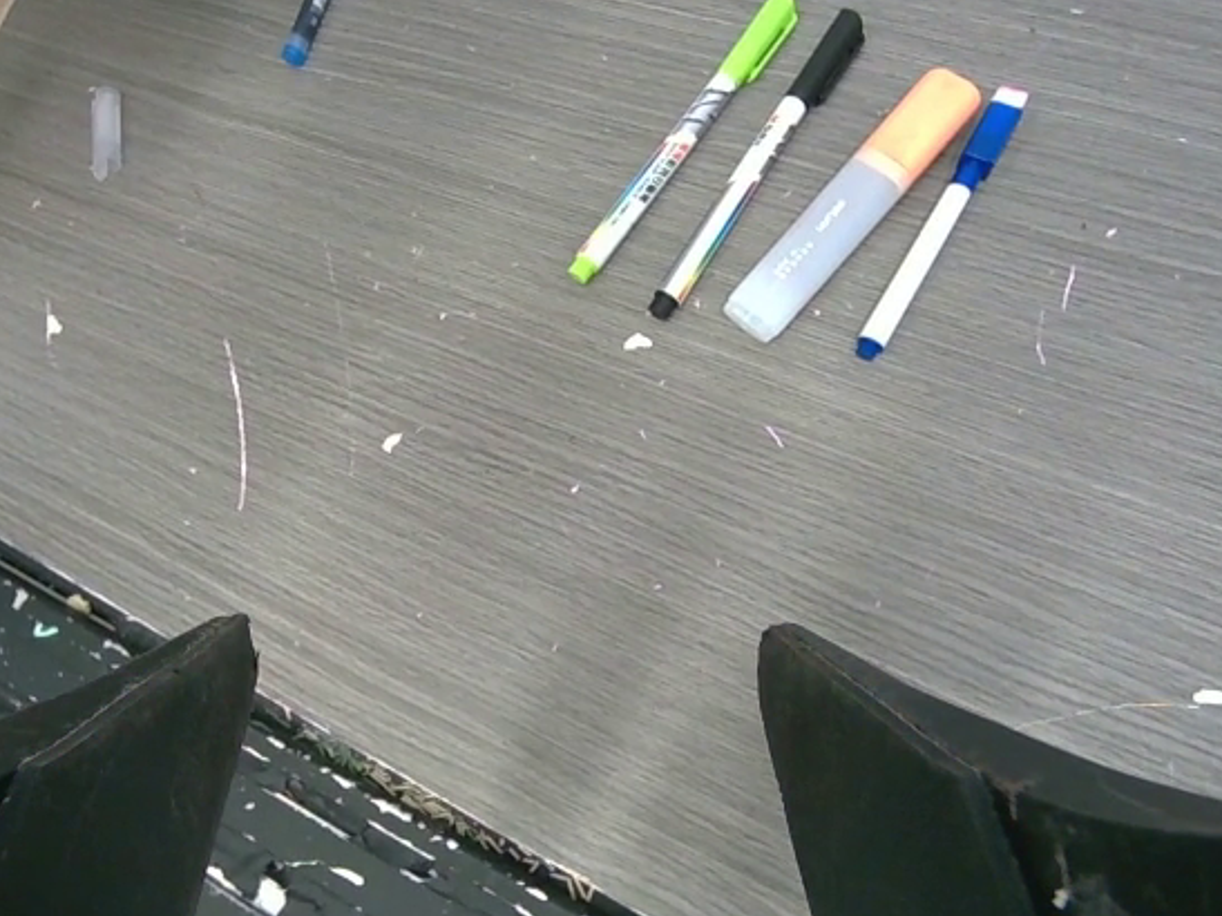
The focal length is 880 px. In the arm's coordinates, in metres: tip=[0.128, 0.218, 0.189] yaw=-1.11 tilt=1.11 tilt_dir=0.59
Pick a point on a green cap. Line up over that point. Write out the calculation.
Green cap: at (747, 61)
Where the gripper would land: (635, 691)
Error right in the image ≈ 0.055 m
Error up in the image ≈ 0.244 m
Image right, in the arm's axes = (cos(yaw), sin(yaw)) = (cos(-1.11), sin(-1.11)) = (0.445, -0.896)
Image up, in the arm's axes = (-sin(yaw), cos(yaw)) = (0.896, 0.445)
Move = error right * image right + error up * image up = 0.055 * (0.445, -0.896) + 0.244 * (0.896, 0.445) = (0.243, 0.059) m
New position = tip + move = (0.128, 0.218) + (0.243, 0.059) = (0.371, 0.277) m
Distance to move = sqrt(0.243^2 + 0.059^2) = 0.250 m
Lined up before the move (within 0.02 m)? 0.250 >= 0.02, so no
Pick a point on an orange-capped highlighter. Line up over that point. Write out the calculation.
Orange-capped highlighter: at (917, 132)
Where the gripper would land: (635, 691)
Error right in the image ≈ 0.111 m
Error up in the image ≈ 0.195 m
Image right, in the arm's axes = (cos(yaw), sin(yaw)) = (cos(-1.11), sin(-1.11)) = (0.445, -0.896)
Image up, in the arm's axes = (-sin(yaw), cos(yaw)) = (0.896, 0.445)
Move = error right * image right + error up * image up = 0.111 * (0.445, -0.896) + 0.195 * (0.896, 0.445) = (0.224, -0.013) m
New position = tip + move = (0.128, 0.218) + (0.224, -0.013) = (0.352, 0.205) m
Distance to move = sqrt(0.224^2 + (-0.013)^2) = 0.224 m
Lined up before the move (within 0.02 m)? 0.224 >= 0.02, so no
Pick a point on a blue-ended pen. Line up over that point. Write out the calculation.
Blue-ended pen: at (990, 135)
Where the gripper would land: (635, 691)
Error right in the image ≈ 0.136 m
Error up in the image ≈ 0.193 m
Image right, in the arm's axes = (cos(yaw), sin(yaw)) = (cos(-1.11), sin(-1.11)) = (0.445, -0.896)
Image up, in the arm's axes = (-sin(yaw), cos(yaw)) = (0.896, 0.445)
Move = error right * image right + error up * image up = 0.136 * (0.445, -0.896) + 0.193 * (0.896, 0.445) = (0.233, -0.036) m
New position = tip + move = (0.128, 0.218) + (0.233, -0.036) = (0.361, 0.182) m
Distance to move = sqrt(0.233^2 + (-0.036)^2) = 0.236 m
Lined up before the move (within 0.02 m)? 0.236 >= 0.02, so no
